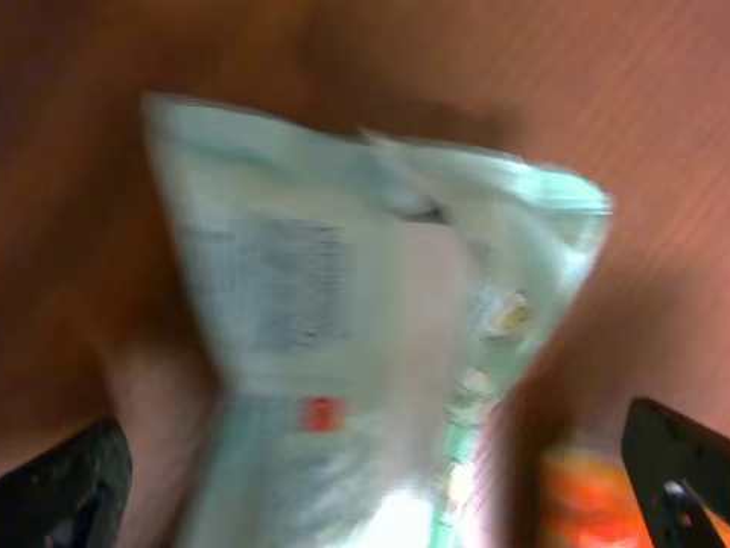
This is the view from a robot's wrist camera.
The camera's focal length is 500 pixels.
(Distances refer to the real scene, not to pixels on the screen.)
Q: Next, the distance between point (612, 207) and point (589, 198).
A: roughly 19mm
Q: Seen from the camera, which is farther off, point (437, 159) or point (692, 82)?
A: point (692, 82)
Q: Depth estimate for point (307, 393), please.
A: roughly 99mm
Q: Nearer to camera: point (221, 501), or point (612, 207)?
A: point (221, 501)
